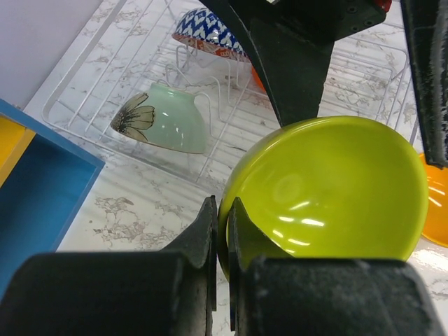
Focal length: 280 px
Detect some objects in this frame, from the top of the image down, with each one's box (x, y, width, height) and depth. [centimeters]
1. white wire dish rack: [43, 0, 377, 195]; 41.8 cm
2. pale green bowl: [111, 83, 96, 70]; 29.2 cm

